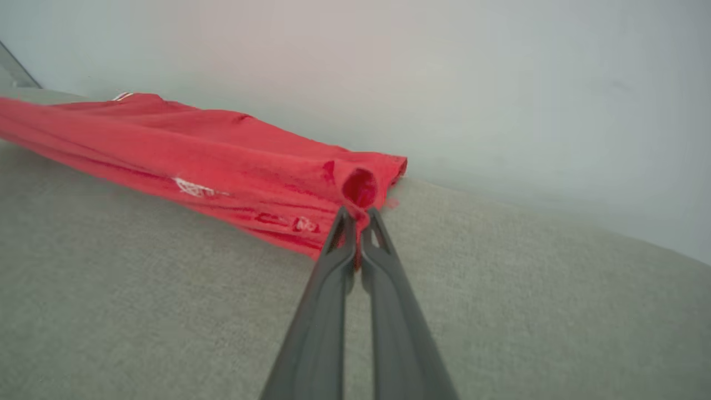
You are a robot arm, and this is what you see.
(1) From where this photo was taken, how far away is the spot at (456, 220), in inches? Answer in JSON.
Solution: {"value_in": 10.1}
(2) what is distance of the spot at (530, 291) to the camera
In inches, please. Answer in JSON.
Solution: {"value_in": 8.3}
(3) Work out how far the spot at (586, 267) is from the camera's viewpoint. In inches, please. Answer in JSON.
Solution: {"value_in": 9.2}
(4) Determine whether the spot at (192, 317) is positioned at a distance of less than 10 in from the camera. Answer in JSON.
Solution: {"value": true}
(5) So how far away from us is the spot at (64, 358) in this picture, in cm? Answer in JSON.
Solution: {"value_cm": 15.7}
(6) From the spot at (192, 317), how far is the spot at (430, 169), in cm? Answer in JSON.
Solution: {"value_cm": 35.1}
